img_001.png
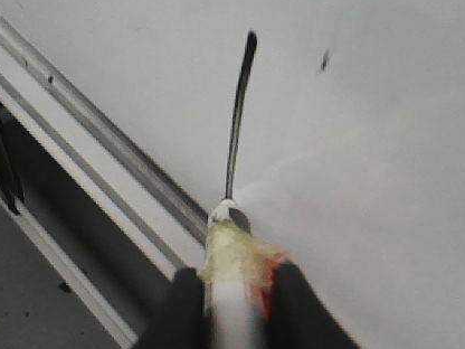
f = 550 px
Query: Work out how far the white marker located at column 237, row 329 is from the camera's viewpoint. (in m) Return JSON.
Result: {"estimate_m": 0.094}
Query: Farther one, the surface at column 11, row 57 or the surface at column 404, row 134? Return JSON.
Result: {"estimate": "surface at column 11, row 57"}
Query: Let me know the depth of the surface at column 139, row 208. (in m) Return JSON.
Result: {"estimate_m": 0.293}
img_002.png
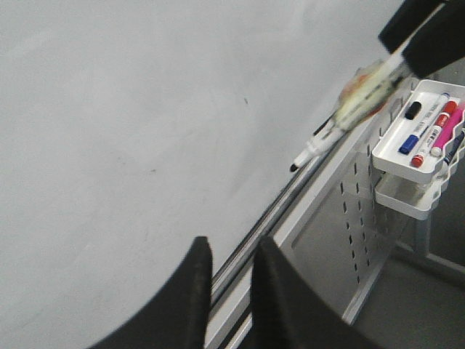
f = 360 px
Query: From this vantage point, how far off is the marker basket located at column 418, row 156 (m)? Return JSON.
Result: {"estimate_m": 0.513}
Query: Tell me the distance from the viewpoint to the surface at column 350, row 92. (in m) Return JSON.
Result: {"estimate_m": 0.174}
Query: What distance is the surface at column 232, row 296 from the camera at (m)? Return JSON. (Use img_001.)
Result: {"estimate_m": 0.103}
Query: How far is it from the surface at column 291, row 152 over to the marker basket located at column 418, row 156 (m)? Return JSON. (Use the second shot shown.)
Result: {"estimate_m": 0.272}
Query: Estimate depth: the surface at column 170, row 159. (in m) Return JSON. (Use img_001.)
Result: {"estimate_m": 0.239}
